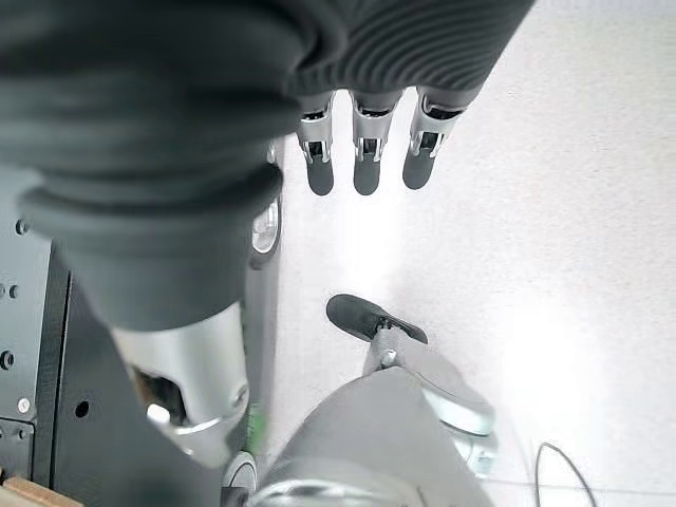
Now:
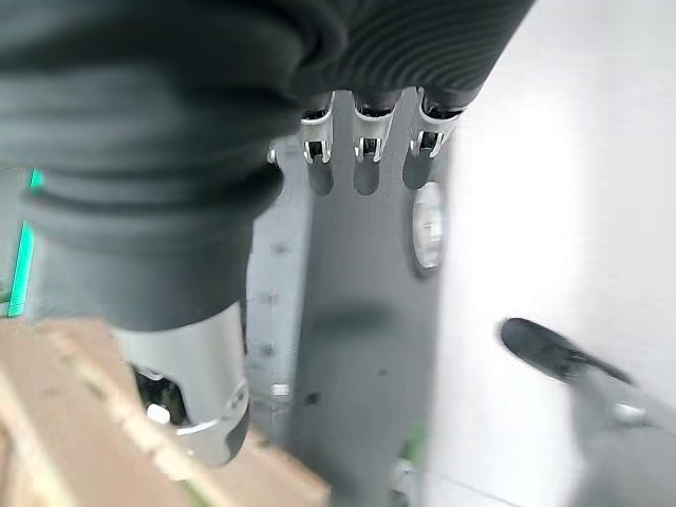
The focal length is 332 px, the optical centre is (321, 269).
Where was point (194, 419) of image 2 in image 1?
on the gripper
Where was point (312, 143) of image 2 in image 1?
on the gripper
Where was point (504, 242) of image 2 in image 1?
[330, 227]
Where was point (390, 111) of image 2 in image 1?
on the gripper
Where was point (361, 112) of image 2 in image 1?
on the gripper
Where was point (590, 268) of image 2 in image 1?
[395, 247]
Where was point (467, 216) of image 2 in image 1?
[298, 202]
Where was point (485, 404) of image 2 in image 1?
[321, 378]
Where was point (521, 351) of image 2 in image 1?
[342, 322]
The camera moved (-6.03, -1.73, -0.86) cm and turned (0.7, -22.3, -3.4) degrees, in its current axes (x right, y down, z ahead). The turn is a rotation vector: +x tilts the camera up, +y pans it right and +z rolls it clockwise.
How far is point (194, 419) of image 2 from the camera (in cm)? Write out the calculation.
Same point in image 1: it moves with the camera, so can't triangulate
Depth ~ 7.9 cm
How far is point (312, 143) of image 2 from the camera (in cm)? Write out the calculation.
Same point in image 1: it moves with the camera, so can't triangulate
Depth ~ 16.4 cm
